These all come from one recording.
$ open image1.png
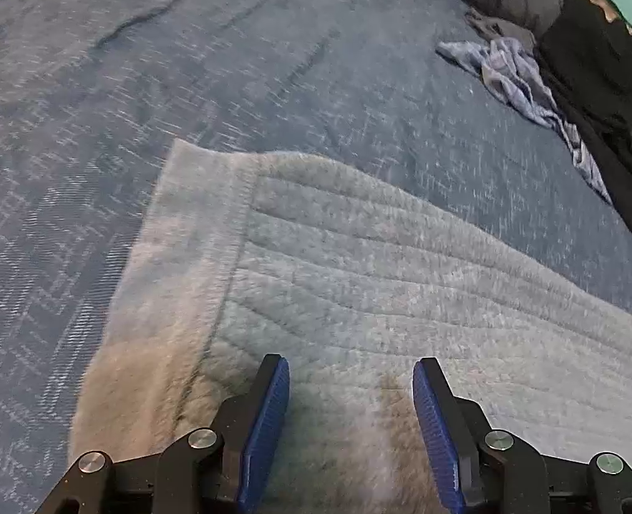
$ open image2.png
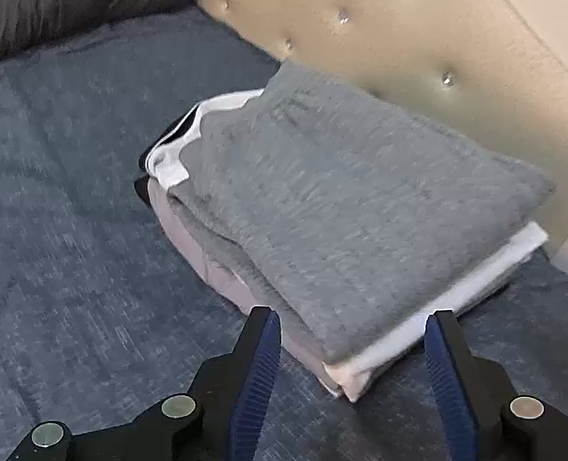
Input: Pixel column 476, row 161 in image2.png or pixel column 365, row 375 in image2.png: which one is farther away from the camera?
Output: Pixel column 476, row 161 in image2.png
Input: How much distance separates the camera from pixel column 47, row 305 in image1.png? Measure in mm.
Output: 141 mm
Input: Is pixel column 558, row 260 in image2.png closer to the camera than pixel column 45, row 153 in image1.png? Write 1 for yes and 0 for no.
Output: 0
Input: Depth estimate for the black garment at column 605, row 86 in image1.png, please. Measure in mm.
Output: 451 mm
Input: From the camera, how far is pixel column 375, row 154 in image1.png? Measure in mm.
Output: 255 mm
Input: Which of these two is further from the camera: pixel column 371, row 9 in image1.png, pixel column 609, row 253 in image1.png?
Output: Pixel column 371, row 9 in image1.png
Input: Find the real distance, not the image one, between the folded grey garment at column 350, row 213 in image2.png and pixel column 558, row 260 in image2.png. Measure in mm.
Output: 416 mm
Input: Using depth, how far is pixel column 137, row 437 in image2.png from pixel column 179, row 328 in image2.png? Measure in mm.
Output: 389 mm
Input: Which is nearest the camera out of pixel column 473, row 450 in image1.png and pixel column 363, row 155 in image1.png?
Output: Pixel column 473, row 450 in image1.png
